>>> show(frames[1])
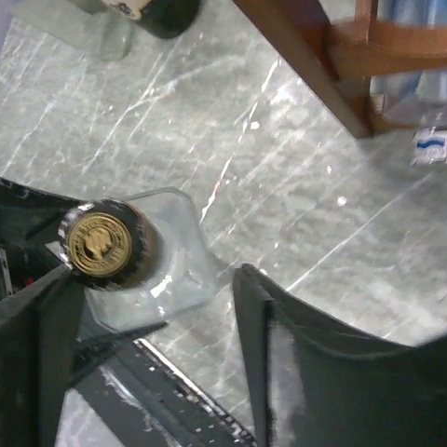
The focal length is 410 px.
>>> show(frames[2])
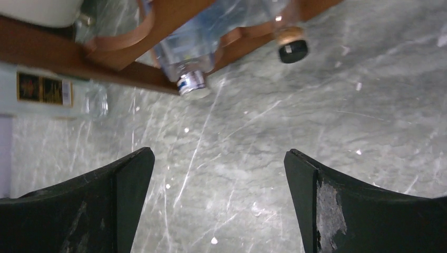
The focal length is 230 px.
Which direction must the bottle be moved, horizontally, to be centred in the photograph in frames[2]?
right
